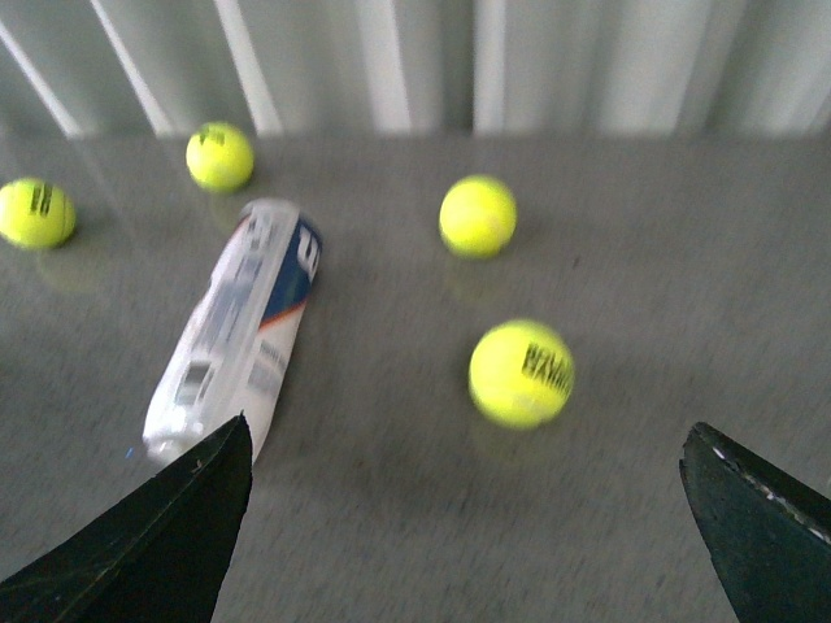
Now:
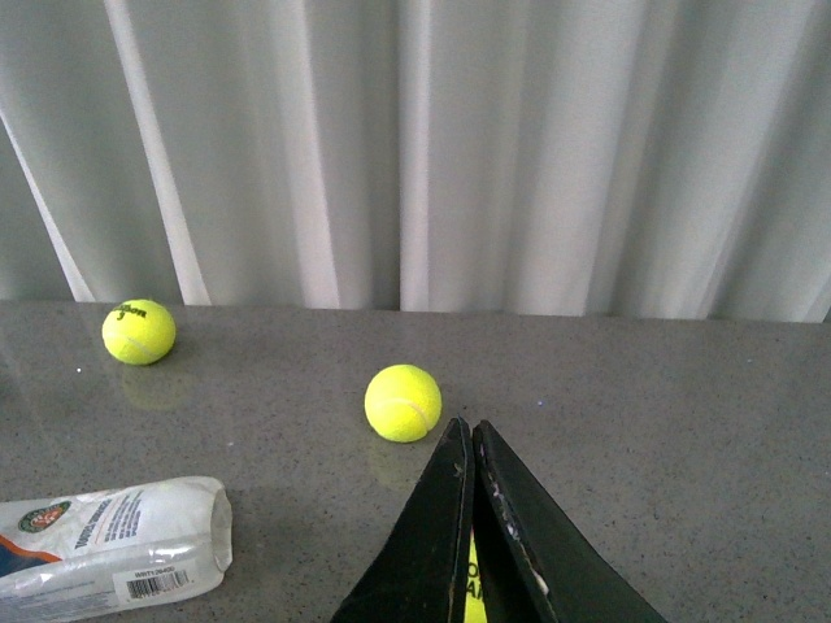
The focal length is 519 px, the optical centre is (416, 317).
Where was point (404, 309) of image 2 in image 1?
[478, 130]
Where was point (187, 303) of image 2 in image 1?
[260, 130]
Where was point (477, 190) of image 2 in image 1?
out of view
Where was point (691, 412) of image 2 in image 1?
[785, 228]
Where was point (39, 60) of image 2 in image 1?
out of view
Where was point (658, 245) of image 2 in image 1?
[777, 40]
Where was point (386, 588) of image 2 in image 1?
on the gripper
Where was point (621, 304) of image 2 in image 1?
[719, 117]
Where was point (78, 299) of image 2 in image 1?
[158, 132]
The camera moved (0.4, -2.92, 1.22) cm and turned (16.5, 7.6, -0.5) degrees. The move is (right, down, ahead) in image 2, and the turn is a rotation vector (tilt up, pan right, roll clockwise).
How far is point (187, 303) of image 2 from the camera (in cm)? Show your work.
In image 1: (260, 130)
Lens distortion: small
Without the rotation = (260, 130) rotated by (-16.5, -7.6, 0.5) degrees = (194, 281)
Shift in y = 281 - 303 = -22 px
Pixels from centre = 281 - 317 = -36 px
Depth = (focal length * move down - pixels from centre * move ahead) / shift = (519 * (-2.92) - (-36) * 1.22) / (-22) = (-1515.48 - (-43.92)) / (-22) = -1471.56 / (-22) = 66.9 cm
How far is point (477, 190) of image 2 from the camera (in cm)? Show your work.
In image 1: out of view, so can't triangulate
Depth by eye ~ 59.2 cm
